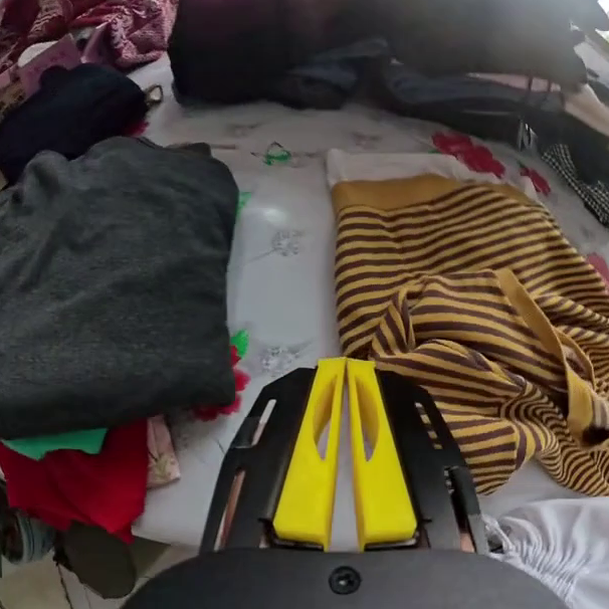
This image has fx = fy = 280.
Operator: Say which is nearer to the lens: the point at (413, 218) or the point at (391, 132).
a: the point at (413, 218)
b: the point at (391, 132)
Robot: a
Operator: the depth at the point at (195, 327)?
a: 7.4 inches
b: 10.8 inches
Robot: a
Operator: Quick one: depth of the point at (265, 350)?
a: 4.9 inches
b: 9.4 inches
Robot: b
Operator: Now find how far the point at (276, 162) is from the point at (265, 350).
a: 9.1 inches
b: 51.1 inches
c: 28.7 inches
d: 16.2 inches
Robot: a
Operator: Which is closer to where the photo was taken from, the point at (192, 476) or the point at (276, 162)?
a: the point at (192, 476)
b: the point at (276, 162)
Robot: a
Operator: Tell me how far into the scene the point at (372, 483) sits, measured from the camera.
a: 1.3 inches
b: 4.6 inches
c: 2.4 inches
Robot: c
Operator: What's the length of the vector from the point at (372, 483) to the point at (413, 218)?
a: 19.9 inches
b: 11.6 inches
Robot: b
